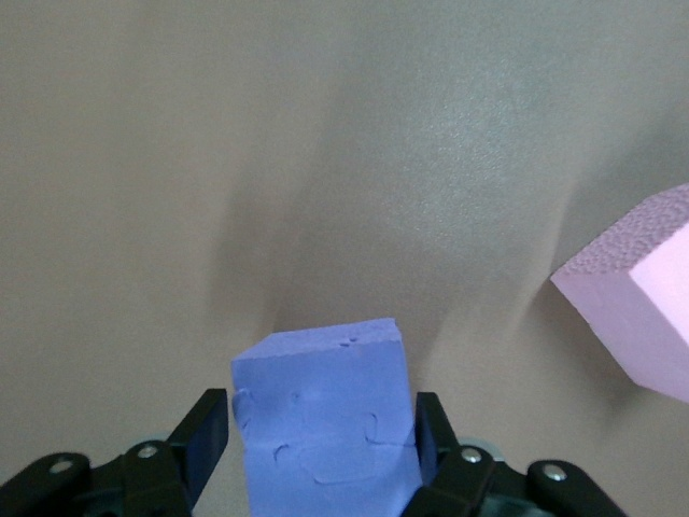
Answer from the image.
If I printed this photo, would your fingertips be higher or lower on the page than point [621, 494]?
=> higher
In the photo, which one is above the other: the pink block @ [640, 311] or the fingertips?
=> the pink block @ [640, 311]
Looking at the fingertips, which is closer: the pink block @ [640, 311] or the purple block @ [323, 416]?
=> the purple block
